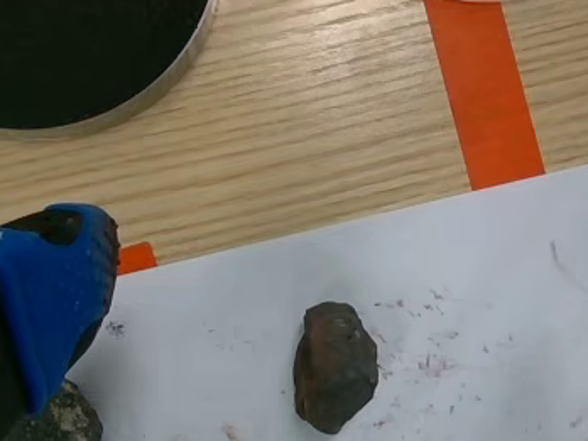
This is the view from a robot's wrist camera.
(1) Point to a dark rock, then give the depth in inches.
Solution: x=335, y=364, 5.6 in
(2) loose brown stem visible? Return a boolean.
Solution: false
